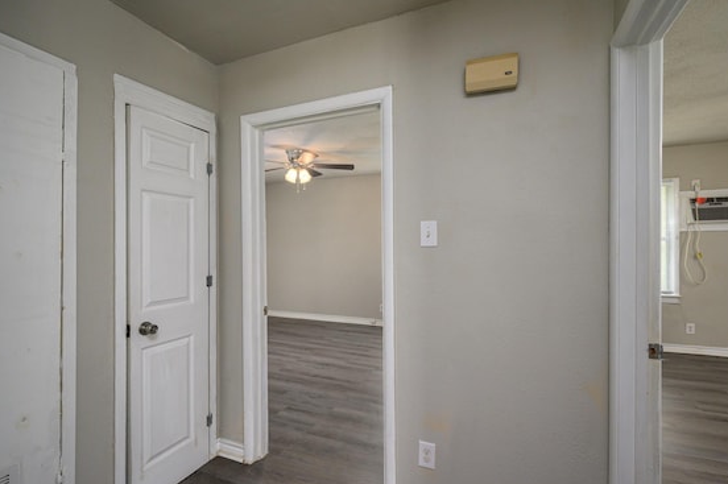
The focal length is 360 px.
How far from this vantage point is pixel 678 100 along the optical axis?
9.87ft

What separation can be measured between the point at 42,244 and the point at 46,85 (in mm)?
654

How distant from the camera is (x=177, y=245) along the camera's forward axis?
6.70ft

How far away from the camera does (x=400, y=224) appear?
1848 millimetres

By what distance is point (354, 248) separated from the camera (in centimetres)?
635

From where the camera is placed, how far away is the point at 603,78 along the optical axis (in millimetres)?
1489

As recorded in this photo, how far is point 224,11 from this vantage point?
5.99 ft

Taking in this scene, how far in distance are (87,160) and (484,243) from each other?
1.86 metres

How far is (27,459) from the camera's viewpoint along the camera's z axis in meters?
1.41

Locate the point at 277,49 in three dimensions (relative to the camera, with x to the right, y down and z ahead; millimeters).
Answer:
(-514, -1146, 2179)

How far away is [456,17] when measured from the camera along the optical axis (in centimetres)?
175

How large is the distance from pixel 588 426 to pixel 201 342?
206 centimetres

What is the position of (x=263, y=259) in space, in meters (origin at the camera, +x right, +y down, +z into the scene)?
(-0.65, 0.11, 2.32)

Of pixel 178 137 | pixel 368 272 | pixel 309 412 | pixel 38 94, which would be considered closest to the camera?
pixel 38 94

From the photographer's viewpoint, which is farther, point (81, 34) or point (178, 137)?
point (178, 137)

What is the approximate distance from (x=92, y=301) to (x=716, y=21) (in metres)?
3.45

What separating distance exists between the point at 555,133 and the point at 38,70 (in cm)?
216

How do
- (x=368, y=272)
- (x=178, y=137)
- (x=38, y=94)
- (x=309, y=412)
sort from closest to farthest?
(x=38, y=94) → (x=178, y=137) → (x=309, y=412) → (x=368, y=272)

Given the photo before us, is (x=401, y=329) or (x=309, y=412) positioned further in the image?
(x=309, y=412)

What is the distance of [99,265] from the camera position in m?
1.69

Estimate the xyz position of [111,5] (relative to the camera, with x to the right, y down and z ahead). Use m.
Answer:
(-1.22, -1.14, 1.77)

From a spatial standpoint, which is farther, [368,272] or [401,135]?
[368,272]

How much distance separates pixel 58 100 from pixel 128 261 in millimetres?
748
